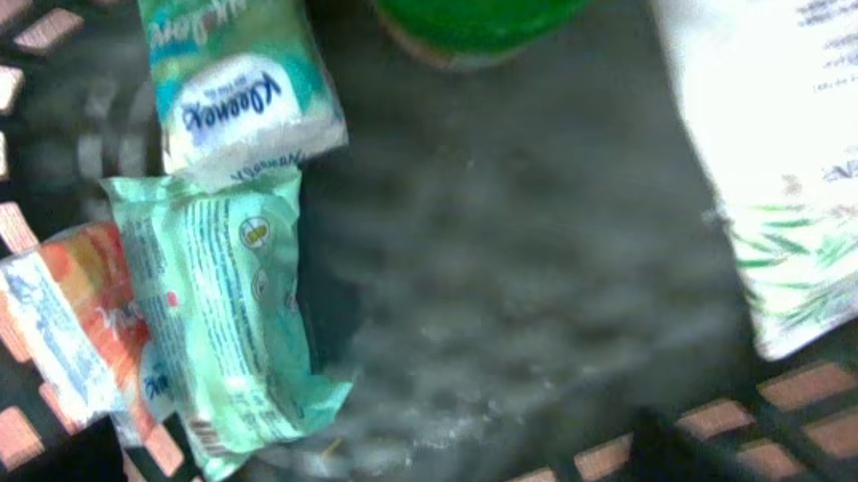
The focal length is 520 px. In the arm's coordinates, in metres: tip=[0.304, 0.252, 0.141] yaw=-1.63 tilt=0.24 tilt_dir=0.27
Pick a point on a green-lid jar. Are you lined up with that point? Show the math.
Green-lid jar: at (465, 13)
Going straight down, the gripper lands at: (402, 274)
Offset right in the picture: about 0.015 m
Offset up in the picture: about 0.079 m
Picture right, in the arm's axes = (cos(yaw), sin(yaw)) = (cos(-1.63), sin(-1.63)) = (-0.059, -0.998)
Picture up, in the arm's axes = (-sin(yaw), cos(yaw)) = (0.998, -0.059)
Move = offset right * picture right + offset up * picture up = 0.015 * (-0.059, -0.998) + 0.079 * (0.998, -0.059) = (0.078, -0.020) m
Goal = tip + move = (0.304, 0.252) + (0.078, -0.020) = (0.382, 0.232) m
Distance to move = sqrt(0.078^2 + (-0.020)^2) = 0.081 m
Lined up (within 0.02 m)? 0.081 >= 0.02, so no
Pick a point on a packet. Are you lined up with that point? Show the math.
Packet: at (248, 107)
Going straight down, the gripper lands at: (402, 274)
Offset right in the picture: about -0.043 m
Offset up in the picture: about 0.062 m
Picture right, in the arm's axes = (cos(yaw), sin(yaw)) = (cos(-1.63), sin(-1.63)) = (-0.059, -0.998)
Picture up, in the arm's axes = (-sin(yaw), cos(yaw)) = (0.998, -0.059)
Move = offset right * picture right + offset up * picture up = -0.043 * (-0.059, -0.998) + 0.062 * (0.998, -0.059) = (0.064, 0.039) m
Goal = tip + move = (0.304, 0.252) + (0.064, 0.039) = (0.368, 0.291) m
Distance to move = sqrt(0.064^2 + 0.039^2) = 0.075 m
Lined up (within 0.02 m)? 0.075 >= 0.02, so no
